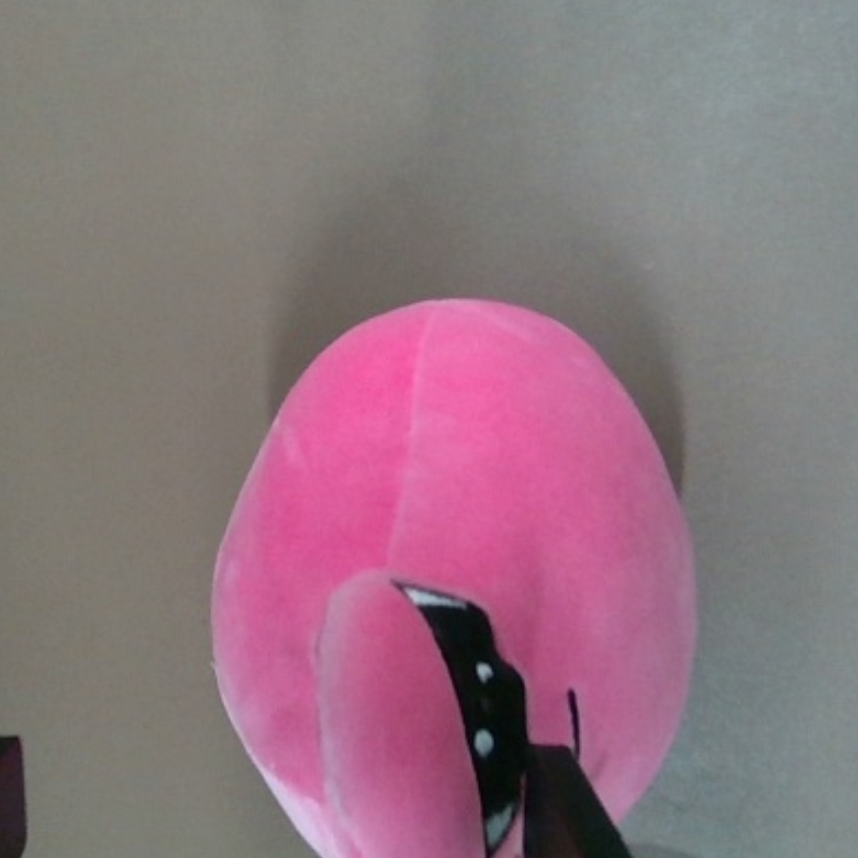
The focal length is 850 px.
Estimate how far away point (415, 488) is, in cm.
20.8
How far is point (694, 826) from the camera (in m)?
0.327
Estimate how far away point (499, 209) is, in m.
0.290
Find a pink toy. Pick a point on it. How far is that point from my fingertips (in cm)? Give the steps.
Where the fingertips would meet: pixel (275, 796), depth: about 16.4 cm
Pink toy: pixel (466, 529), depth: about 20.0 cm
Ahead = object depth - fingertip depth = 20.0 - 16.4 = 3.6 cm
Right of the fingertips: about 4.3 cm
Down from the fingertips: about -4.9 cm
Total distance = sqrt(ahead^2 + right^2 + down^2) = sqrt(3.6^2 + 4.3^2 + (-4.9)^2) = 7.4 cm
